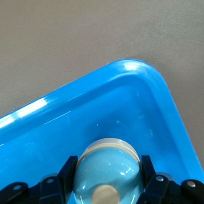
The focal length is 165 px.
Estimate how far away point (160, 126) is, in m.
0.167
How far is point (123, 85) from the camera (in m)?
0.169
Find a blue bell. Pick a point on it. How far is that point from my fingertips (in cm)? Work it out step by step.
Where the fingertips would meet: at (109, 162), depth ~ 16.4 cm
Blue bell: at (108, 170), depth ~ 12.1 cm
Forward = object depth - fingertip depth = 12.1 - 16.4 = -4.3 cm
Right of the fingertips ~ 0.3 cm
Down from the fingertips ~ -1.0 cm
Straight-line distance = sqrt(forward**2 + right**2 + down**2) = sqrt((-4.3)**2 + 0.3**2 + (-1.0)**2) = 4.4 cm
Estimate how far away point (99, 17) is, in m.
0.164
